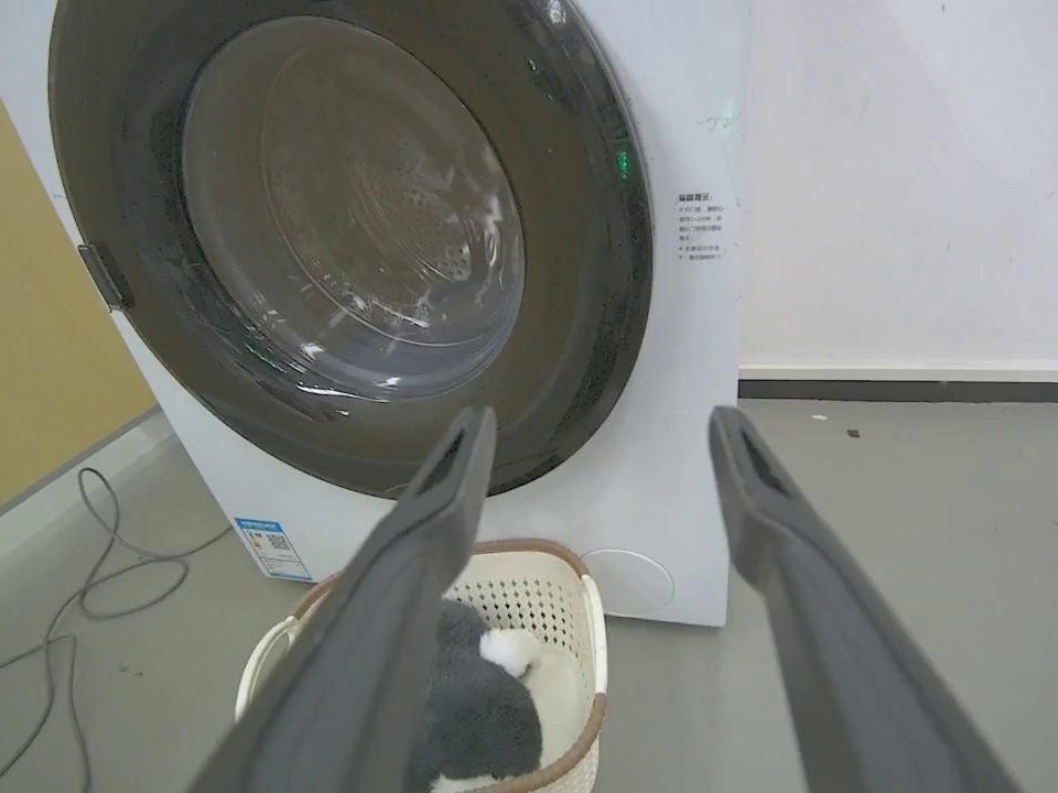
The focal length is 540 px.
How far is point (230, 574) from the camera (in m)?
0.79
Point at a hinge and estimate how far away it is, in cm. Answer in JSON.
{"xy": [105, 273], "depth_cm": 45.1}
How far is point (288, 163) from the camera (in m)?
0.46
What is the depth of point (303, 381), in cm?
51.1
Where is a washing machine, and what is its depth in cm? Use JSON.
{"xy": [395, 194], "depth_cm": 45.6}
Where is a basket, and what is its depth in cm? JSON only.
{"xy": [527, 582], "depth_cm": 58.1}
